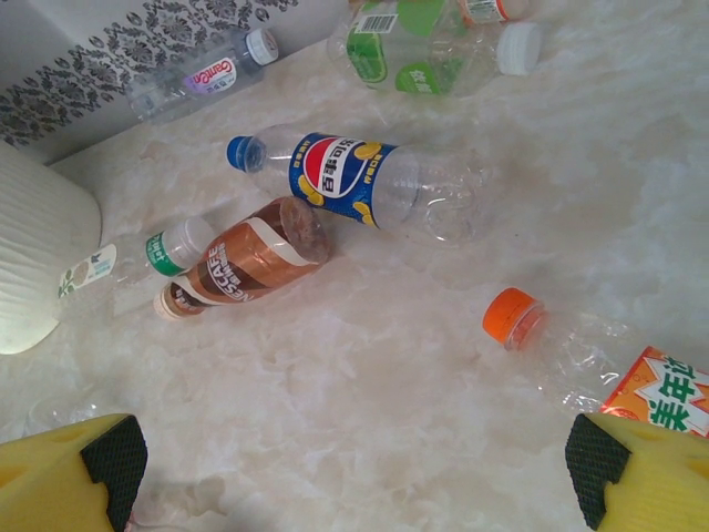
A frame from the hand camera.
Suppose the orange-capped bottle at pixel (554, 338) and the brown bottle at pixel (249, 261) swapped spots. In the image, which side of the brown bottle at pixel (249, 261) would the orange-capped bottle at pixel (554, 338) then be on: left or right? -> Left.
Suppose the robot is aiming for the brown bottle at pixel (249, 261) but is positioned above the orange-capped bottle at pixel (554, 338) by mistake. To fix this, should it move right or left? -> Left.
